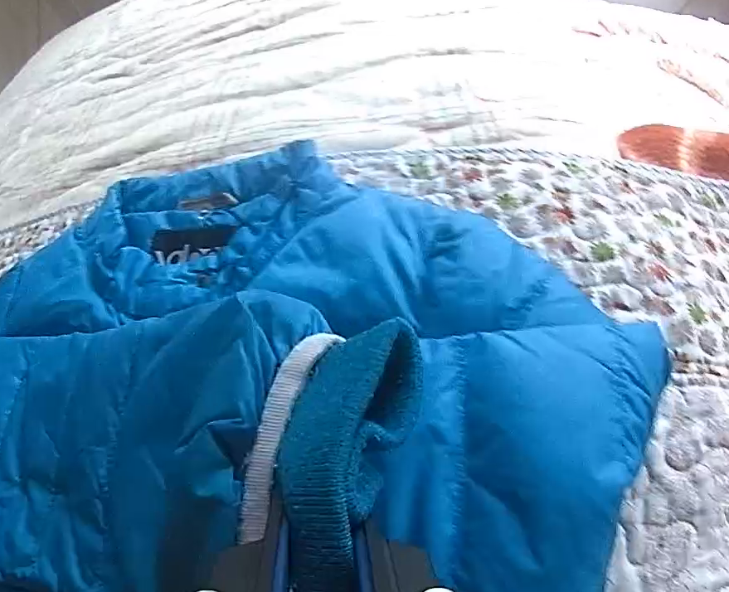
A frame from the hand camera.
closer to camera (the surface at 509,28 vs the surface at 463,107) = the surface at 463,107
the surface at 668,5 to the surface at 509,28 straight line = 139.6 cm
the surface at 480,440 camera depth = 18.7 cm
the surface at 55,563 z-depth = 16.7 cm
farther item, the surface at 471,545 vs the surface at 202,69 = the surface at 202,69
